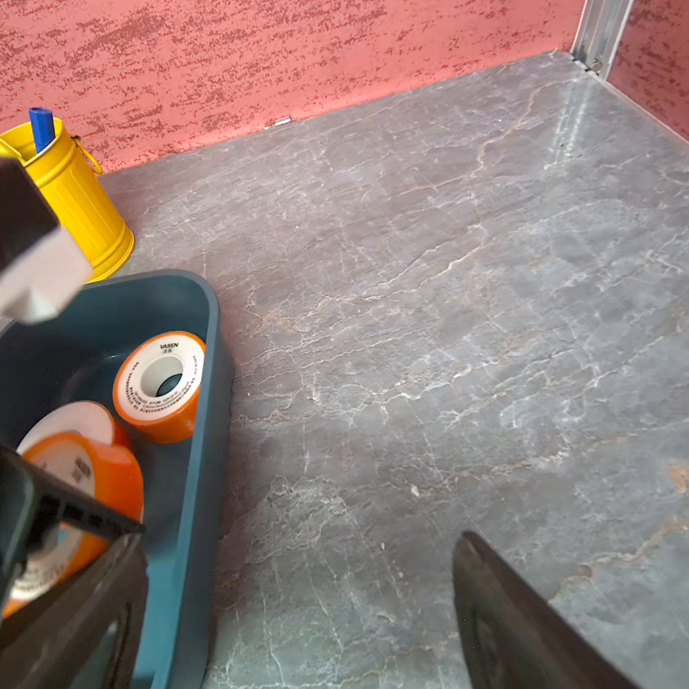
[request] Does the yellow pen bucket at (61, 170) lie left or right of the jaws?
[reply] Left.
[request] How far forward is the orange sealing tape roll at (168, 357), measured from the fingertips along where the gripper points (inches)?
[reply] 6.9 inches.
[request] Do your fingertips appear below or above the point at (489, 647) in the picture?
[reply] Above.
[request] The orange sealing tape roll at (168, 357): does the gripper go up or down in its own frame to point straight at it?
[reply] Down.
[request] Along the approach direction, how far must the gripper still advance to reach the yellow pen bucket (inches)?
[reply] 11.1 inches.
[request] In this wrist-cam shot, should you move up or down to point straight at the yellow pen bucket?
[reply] Up.
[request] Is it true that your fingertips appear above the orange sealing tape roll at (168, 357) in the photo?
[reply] No.
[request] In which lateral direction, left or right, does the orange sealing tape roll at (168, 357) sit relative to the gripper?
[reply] Left.
